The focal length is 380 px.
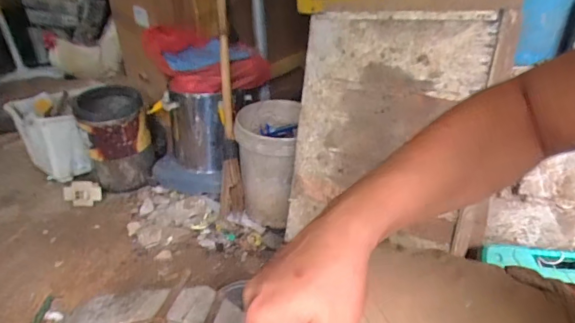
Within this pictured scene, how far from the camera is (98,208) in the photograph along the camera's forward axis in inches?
58.33

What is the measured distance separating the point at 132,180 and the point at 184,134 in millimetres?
279

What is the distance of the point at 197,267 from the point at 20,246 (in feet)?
1.993

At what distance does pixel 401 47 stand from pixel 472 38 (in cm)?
15.2

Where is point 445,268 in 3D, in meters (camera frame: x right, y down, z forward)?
(0.169, 0.114, 0.407)

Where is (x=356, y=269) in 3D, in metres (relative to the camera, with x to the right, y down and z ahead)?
(0.044, 0.069, 0.246)

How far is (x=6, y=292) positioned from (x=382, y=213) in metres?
1.220

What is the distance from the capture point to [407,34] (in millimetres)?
852

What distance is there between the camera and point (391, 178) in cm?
27.0

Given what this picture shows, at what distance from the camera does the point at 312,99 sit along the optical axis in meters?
1.061

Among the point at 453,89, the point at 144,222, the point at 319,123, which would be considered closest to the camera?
the point at 453,89

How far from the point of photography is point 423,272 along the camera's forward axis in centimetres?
40.4

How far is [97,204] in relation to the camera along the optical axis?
150.9 centimetres

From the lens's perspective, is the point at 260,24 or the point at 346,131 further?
the point at 260,24

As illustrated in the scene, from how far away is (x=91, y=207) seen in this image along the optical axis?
1480mm

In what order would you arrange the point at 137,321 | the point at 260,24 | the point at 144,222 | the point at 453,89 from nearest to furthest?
1. the point at 137,321
2. the point at 453,89
3. the point at 144,222
4. the point at 260,24

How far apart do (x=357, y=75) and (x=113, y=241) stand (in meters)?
0.947

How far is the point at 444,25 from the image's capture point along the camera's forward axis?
0.802 m

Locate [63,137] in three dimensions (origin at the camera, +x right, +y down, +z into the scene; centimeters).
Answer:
(-90.0, -9.8, 153.8)

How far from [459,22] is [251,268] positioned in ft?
2.683

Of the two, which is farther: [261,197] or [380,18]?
[261,197]

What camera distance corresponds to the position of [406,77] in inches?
34.42
